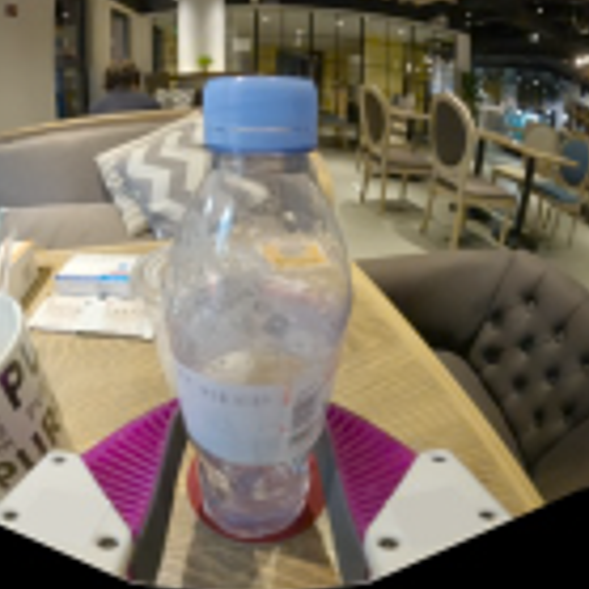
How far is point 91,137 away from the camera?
3.770 feet

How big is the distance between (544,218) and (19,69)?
5.002m

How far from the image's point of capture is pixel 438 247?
2.354 meters

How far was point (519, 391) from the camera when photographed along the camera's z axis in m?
0.591

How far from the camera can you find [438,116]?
6.696ft

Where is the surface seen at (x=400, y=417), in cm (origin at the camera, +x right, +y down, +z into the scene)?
(8.4, 9.7, 27.1)

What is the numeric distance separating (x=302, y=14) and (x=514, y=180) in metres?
4.606

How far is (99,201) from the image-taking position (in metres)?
1.241

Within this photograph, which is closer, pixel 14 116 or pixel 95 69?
pixel 14 116

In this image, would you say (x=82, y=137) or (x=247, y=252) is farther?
(x=82, y=137)

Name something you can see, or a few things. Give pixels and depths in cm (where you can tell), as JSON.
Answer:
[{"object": "clear plastic water bottle", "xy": [252, 319]}, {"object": "booklet", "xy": [91, 315], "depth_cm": 34.2}, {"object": "grey tufted sofa", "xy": [561, 332], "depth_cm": 52.7}, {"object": "wooden table", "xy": [413, 362], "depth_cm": 32.9}]

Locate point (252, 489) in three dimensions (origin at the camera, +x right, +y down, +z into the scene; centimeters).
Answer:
(-1.4, 7.7, 13.0)

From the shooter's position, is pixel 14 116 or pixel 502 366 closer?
pixel 502 366

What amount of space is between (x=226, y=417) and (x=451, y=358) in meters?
0.729

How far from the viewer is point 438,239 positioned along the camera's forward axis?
2485 millimetres

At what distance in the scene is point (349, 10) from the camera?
178.84 inches

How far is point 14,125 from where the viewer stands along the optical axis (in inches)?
77.87

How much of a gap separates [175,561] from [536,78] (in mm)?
7647
